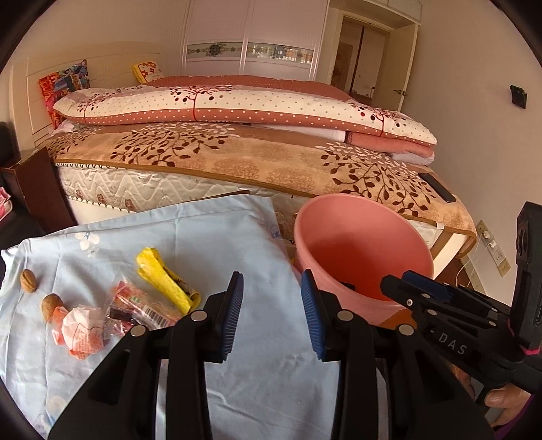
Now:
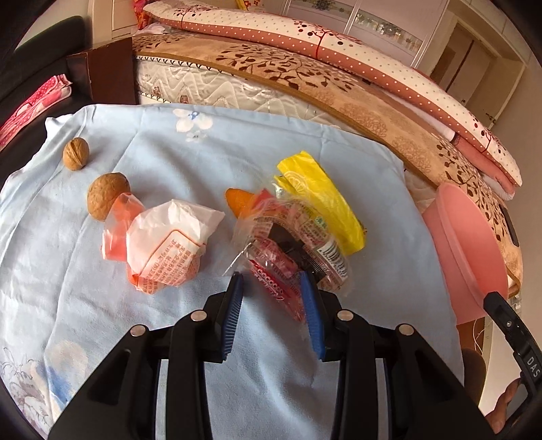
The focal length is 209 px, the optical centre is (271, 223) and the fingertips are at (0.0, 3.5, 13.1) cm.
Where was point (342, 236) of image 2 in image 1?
[179, 301]
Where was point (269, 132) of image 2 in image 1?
[135, 231]
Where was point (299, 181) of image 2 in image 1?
[146, 270]
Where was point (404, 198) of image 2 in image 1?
[259, 240]
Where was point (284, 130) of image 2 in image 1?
[146, 225]
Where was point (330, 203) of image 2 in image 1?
[162, 282]
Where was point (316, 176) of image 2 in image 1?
[153, 264]
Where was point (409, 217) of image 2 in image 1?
[262, 257]
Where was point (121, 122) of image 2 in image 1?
[48, 250]
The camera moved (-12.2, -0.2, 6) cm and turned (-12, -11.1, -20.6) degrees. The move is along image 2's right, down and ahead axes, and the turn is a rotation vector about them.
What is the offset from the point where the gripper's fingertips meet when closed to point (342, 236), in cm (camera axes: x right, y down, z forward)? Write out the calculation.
Match in image 1: (179, 301)
Lens distortion: too large to triangulate
Depth ~ 15.1 cm
Right of the camera ~ 5.3 cm
Down from the camera ~ 1.0 cm
From the fingertips = (right, down, depth) - fingertips = (5.3, 1.0, 15.1) - (0.0, 3.5, 13.1) = (5.3, -2.5, 2.0) cm
Would closing now pinch that exact spot? no
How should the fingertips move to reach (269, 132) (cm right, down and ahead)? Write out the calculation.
Match in image 1: (135, 231)
Lens distortion: too large to triangulate
Depth ~ 21.6 cm
Right of the camera ~ -0.3 cm
Down from the camera ~ -10.1 cm
From the fingertips = (right, down, depth) - fingertips = (-0.3, -10.1, 21.6) - (0.0, 3.5, 13.1) = (-0.3, -13.6, 8.5) cm
Would closing now pinch that exact spot? no
